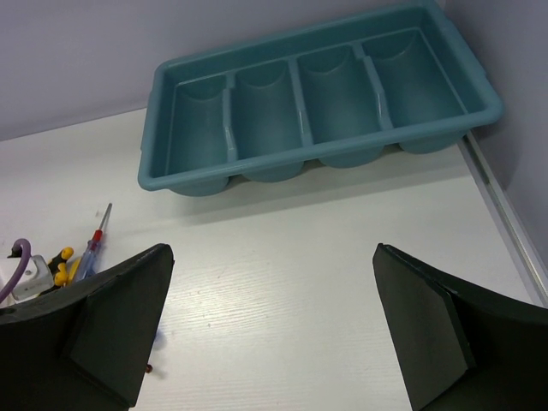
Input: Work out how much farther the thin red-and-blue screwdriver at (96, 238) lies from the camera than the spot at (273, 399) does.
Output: around 16.4 cm
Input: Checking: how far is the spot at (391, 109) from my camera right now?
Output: around 54.7 cm
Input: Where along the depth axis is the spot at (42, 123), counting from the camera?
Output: around 77.7 cm
